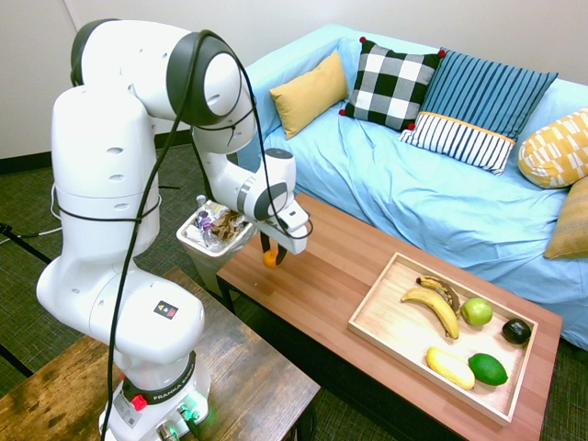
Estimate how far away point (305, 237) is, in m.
0.953
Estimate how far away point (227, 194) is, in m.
0.821
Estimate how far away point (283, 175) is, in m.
0.839
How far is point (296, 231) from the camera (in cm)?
92.7
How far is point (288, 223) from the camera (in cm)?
90.9
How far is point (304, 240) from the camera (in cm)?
95.5
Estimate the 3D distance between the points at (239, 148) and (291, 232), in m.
0.353
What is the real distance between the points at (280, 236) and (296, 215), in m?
0.085
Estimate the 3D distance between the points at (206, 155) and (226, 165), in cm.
7.8
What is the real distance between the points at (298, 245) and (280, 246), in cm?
8.4
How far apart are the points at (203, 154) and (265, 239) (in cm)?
38.2
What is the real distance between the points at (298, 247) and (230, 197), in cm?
23.2
